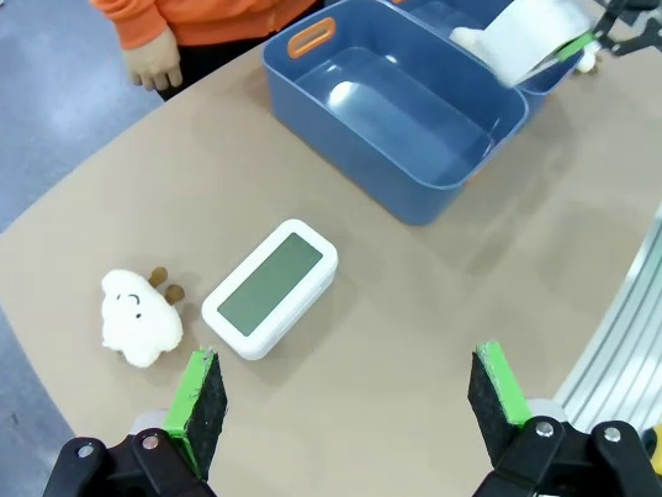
Pixel <323, 216> closer than pixel <598, 370>? (Y/N)
=> Y
Find the distance between pixel <77, 264> and pixel <323, 216>. I need it in mm. No need to be exact.
=> 291
how far away is pixel <15, 85> from the camera in this shot
I need it in mm. No need to be exact.
=> 1725
